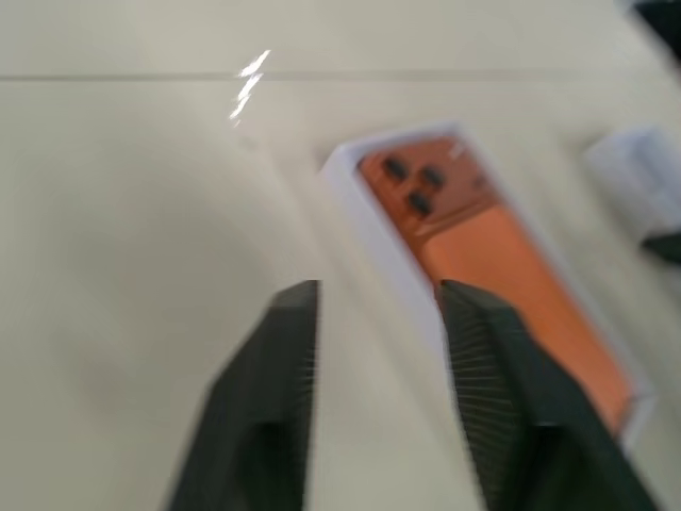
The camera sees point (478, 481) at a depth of 76 mm.
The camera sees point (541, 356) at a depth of 69 mm.
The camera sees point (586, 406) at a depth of 65 mm.
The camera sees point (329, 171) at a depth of 178 mm.
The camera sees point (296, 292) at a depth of 100 mm.
